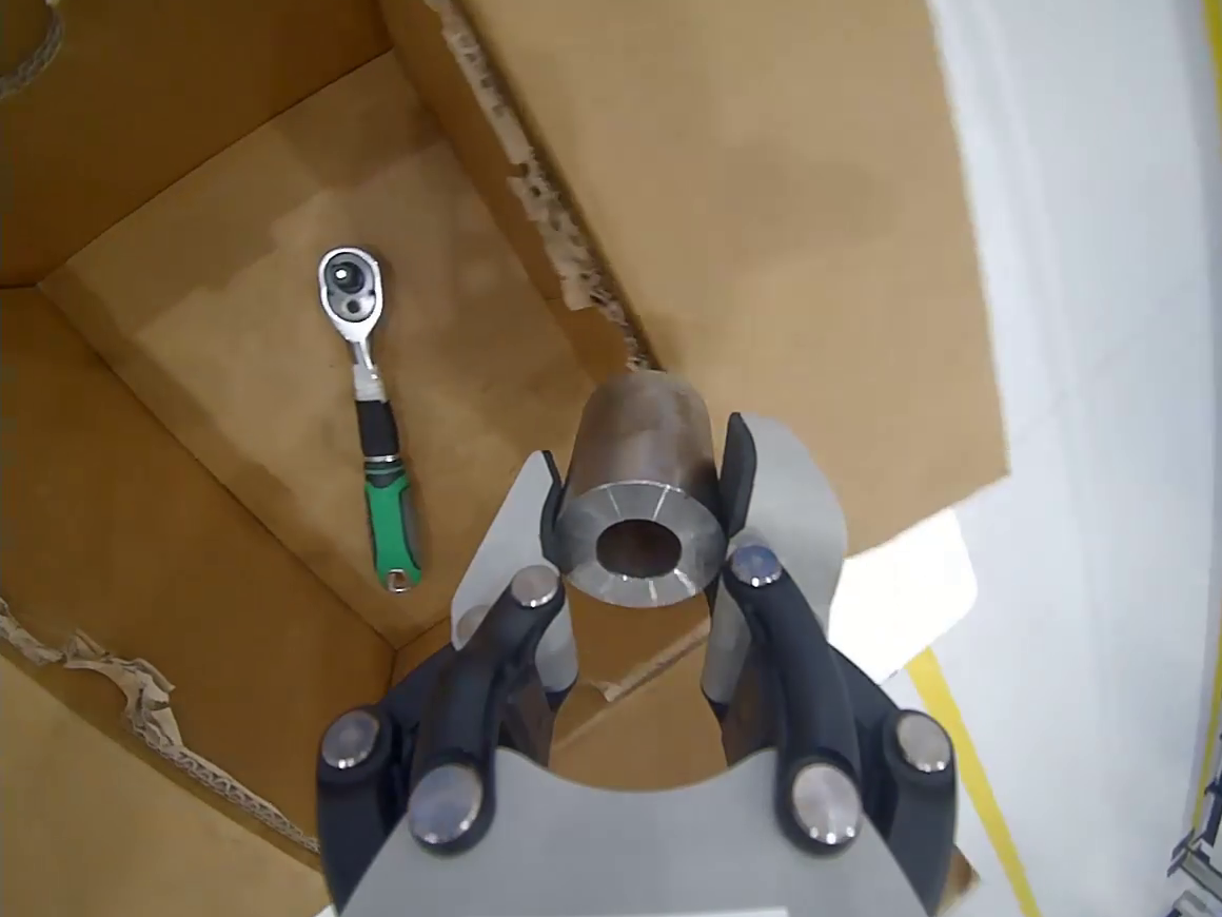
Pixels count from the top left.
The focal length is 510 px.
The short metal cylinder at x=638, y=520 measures 3 centimeters across.
